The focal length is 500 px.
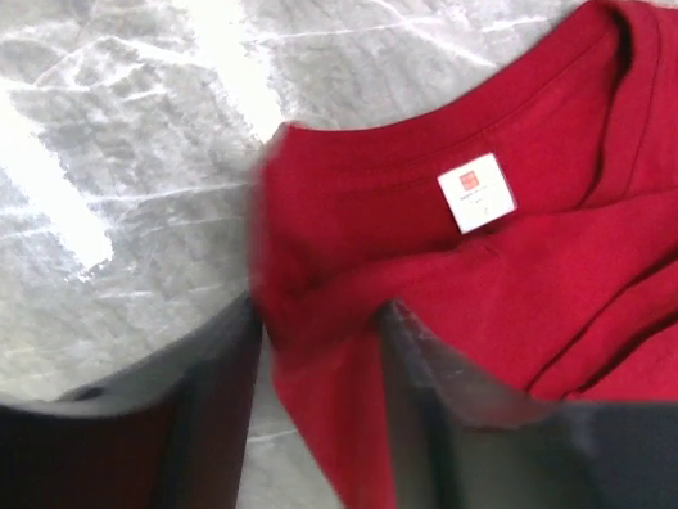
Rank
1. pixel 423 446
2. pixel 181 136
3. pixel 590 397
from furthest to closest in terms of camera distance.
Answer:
pixel 590 397 > pixel 181 136 > pixel 423 446

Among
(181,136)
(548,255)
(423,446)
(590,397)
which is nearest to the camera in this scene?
(423,446)

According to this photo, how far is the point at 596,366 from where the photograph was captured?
0.238 metres

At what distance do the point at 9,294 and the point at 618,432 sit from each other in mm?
195

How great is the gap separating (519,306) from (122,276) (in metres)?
0.163

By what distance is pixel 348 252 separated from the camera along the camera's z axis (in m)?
0.196

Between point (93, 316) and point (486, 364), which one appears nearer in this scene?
point (93, 316)

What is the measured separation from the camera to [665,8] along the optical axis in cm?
21.4

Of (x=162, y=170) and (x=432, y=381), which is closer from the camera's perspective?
(x=432, y=381)

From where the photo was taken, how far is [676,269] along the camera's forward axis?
0.235 m

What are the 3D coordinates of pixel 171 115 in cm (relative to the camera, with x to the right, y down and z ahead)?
(-5.9, -4.9, 17.6)

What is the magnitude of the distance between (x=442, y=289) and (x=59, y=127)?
15.0 centimetres

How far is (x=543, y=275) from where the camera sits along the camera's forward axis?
21.9 centimetres

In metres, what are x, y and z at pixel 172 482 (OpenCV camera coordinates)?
(-0.025, 0.034, 0.075)

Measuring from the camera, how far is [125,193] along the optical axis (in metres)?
0.178

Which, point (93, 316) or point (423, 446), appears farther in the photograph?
point (93, 316)

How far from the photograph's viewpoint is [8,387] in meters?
0.181

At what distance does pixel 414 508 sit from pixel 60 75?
0.167 metres

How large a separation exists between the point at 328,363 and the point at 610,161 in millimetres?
150

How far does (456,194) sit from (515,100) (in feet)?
0.148

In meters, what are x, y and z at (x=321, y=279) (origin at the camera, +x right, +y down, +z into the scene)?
(-0.007, 0.009, 0.192)

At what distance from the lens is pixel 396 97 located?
0.195 m

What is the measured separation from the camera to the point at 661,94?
217mm
